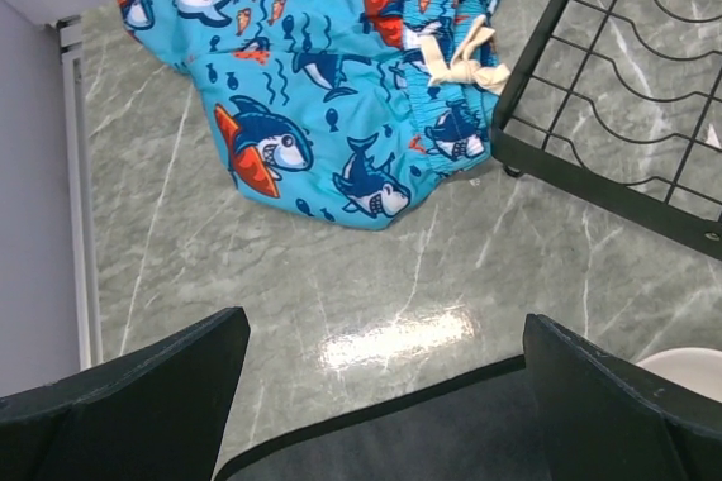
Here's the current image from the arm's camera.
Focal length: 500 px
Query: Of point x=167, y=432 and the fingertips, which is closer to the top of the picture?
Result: the fingertips
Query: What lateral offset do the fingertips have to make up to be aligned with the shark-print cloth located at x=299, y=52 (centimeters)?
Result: left 7.6
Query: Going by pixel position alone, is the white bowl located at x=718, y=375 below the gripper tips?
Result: yes
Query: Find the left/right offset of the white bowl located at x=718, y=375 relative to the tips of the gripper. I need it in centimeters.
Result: right 19.1
